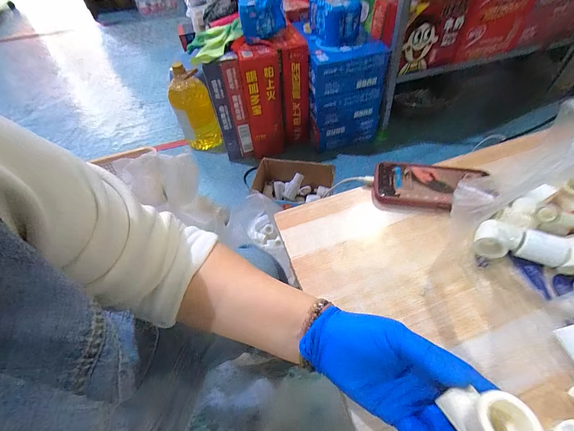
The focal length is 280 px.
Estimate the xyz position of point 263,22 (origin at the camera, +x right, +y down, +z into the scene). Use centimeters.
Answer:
(-7.6, -62.3, 89.9)

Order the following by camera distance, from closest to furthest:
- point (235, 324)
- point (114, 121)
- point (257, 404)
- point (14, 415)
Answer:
point (14, 415), point (235, 324), point (257, 404), point (114, 121)

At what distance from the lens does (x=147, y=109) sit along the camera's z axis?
1.616 m

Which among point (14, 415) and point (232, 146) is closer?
point (14, 415)

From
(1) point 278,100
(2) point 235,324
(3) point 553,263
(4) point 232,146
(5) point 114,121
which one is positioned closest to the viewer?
(2) point 235,324

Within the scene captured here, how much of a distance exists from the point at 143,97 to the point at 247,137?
3.152 feet

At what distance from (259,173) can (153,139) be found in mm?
752

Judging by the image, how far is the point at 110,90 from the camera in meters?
1.905

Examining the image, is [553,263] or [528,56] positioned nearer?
[553,263]

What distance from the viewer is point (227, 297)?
0.930 feet

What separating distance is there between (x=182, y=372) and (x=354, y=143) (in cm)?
113.5

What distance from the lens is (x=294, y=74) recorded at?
1.010m

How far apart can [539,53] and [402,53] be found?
0.654 metres

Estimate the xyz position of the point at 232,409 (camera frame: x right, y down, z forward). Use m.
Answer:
(-0.130, 0.461, 0.664)

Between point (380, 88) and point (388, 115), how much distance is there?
0.141 meters

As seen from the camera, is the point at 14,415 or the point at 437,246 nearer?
the point at 14,415

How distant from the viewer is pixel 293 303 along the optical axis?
0.883 ft

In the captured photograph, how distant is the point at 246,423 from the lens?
64.3 centimetres

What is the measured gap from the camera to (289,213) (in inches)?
16.27

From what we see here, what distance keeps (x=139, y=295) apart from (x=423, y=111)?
121.9cm

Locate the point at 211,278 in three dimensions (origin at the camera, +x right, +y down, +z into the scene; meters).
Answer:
(-0.079, 0.066, 0.293)

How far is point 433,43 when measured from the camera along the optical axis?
0.957 m

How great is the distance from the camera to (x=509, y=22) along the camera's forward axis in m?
0.960
